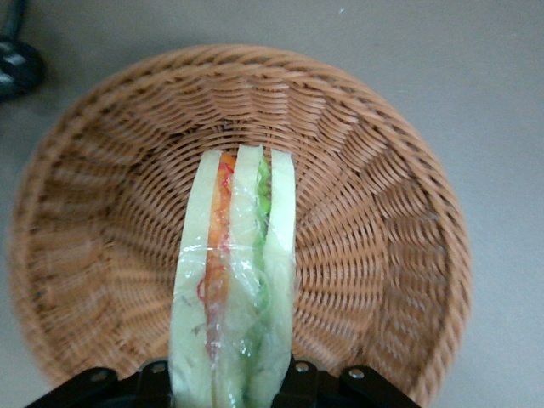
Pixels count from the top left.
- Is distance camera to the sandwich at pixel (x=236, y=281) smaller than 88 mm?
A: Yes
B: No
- B
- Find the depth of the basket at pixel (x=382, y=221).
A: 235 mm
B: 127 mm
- A
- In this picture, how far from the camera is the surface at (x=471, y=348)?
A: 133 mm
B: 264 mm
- B
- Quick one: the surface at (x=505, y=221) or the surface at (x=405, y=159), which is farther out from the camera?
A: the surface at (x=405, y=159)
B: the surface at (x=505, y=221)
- B
